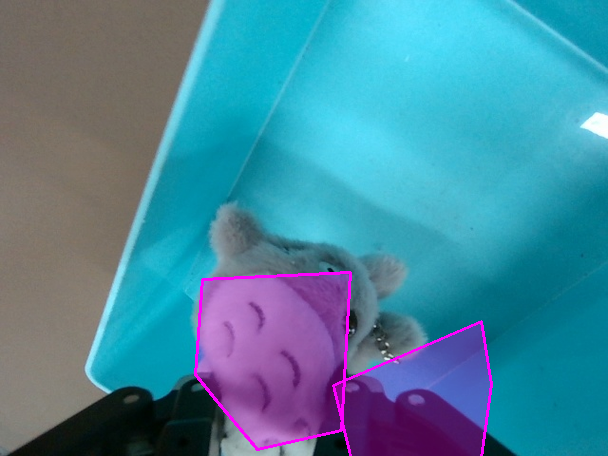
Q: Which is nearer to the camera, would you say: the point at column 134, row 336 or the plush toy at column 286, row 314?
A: the plush toy at column 286, row 314
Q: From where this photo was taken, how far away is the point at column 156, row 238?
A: 20.1 centimeters
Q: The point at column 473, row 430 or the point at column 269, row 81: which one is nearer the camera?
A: the point at column 473, row 430
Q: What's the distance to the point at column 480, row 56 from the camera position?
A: 18.8 centimeters
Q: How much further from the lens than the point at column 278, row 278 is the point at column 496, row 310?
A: 12.3 centimeters
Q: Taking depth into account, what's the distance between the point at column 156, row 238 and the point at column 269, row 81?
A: 10.4 centimeters
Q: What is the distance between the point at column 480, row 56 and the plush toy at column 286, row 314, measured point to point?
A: 16.5 centimeters
